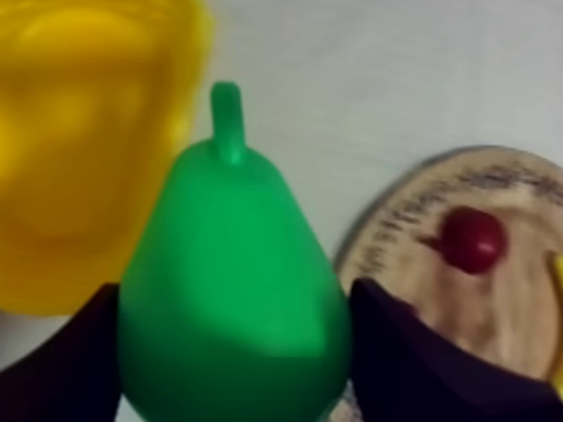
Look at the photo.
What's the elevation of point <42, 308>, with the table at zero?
Its height is 3.9 in.
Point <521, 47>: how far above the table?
It's 0.0 in up.
